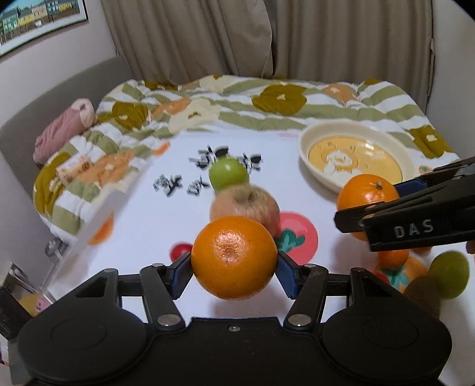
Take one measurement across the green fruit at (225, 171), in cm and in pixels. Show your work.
Actual size ≈ 4.8 cm
Endpoints: (209, 176), (244, 166)
Size in pixels = sqrt((244 - 209)^2 + (176 - 166)^2) = 36 px
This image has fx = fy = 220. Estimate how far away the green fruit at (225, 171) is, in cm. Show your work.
Depth = focal length * actual size / size in pixels = 220 * 4.8 / 36 = 29.3 cm
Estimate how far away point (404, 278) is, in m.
0.184
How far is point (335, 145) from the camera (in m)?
0.349
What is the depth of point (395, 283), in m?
0.184
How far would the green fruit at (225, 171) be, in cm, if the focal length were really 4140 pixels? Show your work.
Depth = focal length * actual size / size in pixels = 4140 * 4.8 / 36 = 552.0 cm
